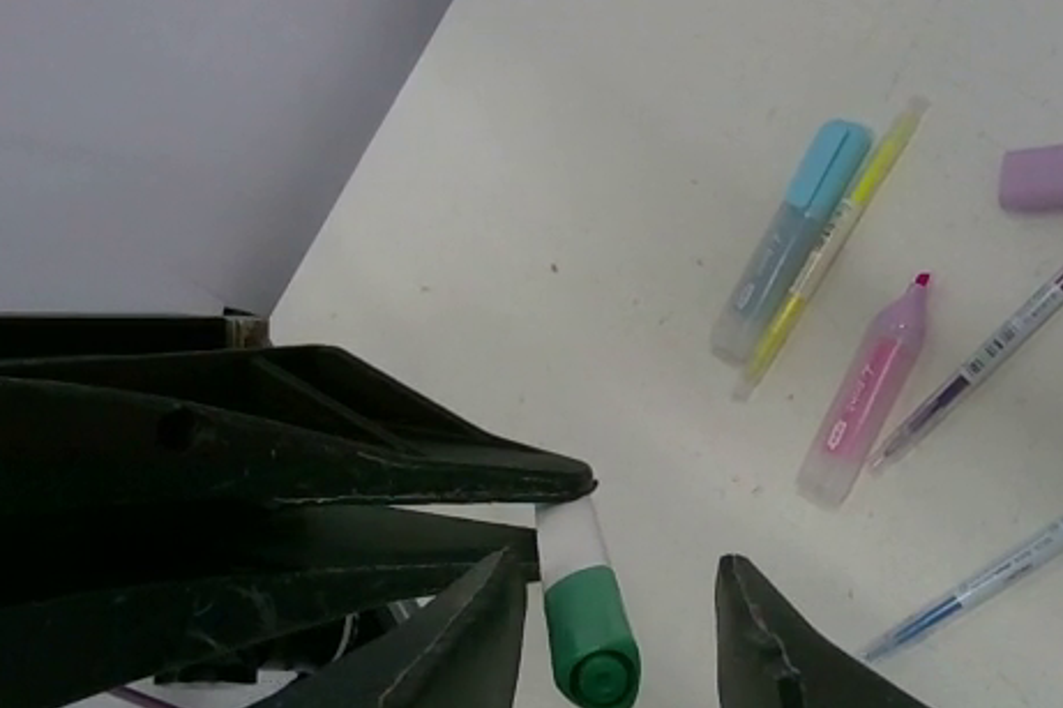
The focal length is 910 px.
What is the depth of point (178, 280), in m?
0.723
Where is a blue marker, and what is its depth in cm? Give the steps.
Position in the image: (838, 148)
Opposite edges: (726, 357), (853, 122)
Span in the image = √((853 − 726)² + (357 − 122)²) = 267 px
Actual span ≈ 12.1 cm
Distance = focal length × actual span / span in the image = 910 × 12.1 / 267 = 41.2 cm
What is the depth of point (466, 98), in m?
0.616
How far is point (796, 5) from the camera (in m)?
0.456
